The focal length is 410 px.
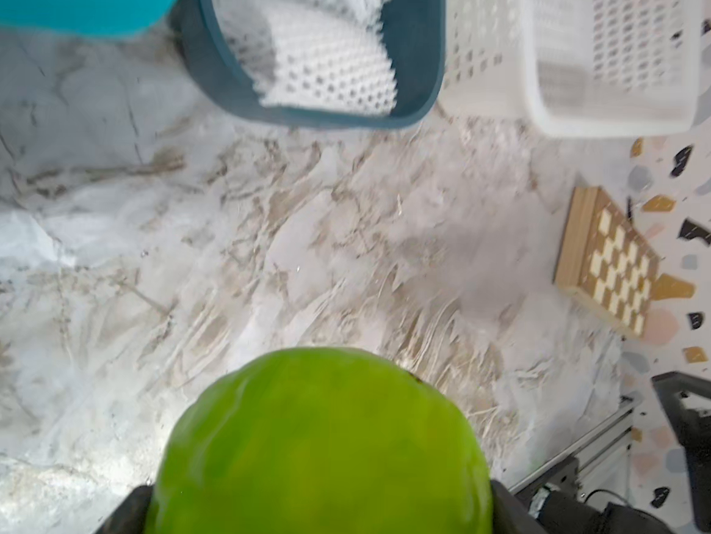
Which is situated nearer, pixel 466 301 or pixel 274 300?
pixel 274 300

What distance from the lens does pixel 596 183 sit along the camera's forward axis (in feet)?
1.913

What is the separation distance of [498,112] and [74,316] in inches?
12.03

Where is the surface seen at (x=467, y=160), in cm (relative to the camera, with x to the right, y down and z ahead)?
(10.5, -9.4, 40.4)

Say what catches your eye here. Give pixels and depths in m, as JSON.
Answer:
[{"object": "chessboard", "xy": [609, 264], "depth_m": 0.550}, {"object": "bare green custard apple", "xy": [317, 487], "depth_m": 0.065}]

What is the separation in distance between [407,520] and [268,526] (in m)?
0.022

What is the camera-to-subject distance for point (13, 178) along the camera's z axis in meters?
0.184

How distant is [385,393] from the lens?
0.261 feet

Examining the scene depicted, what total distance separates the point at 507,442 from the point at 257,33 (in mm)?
466

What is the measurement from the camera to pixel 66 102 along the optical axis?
0.644 ft

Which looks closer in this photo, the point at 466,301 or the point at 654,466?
the point at 466,301

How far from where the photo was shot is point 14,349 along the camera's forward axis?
187 mm

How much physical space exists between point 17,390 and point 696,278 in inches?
32.08

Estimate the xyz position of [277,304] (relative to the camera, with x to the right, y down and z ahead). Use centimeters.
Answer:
(-5.5, 2.5, 28.0)

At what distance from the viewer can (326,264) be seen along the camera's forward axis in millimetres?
305

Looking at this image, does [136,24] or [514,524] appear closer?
[514,524]

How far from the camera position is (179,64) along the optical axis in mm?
230

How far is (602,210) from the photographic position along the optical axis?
52.8cm
